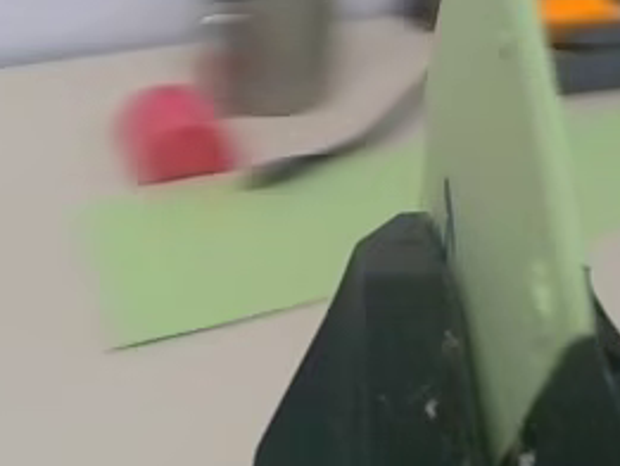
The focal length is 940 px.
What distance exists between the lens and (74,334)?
363 mm

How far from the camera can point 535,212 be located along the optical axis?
0.068 meters

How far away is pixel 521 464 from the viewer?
6.3cm

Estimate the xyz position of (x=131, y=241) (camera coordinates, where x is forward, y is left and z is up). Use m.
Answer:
(0.413, 0.077, -0.003)

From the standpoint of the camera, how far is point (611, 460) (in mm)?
61

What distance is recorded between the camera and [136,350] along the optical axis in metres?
0.352

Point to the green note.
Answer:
(504, 210)

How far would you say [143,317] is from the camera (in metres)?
0.368

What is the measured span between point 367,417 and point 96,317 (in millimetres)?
319

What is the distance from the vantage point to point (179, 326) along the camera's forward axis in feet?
1.183

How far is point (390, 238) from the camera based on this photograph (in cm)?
8.2

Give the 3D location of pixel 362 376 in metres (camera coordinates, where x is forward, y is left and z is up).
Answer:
(0.067, -0.004, -0.010)
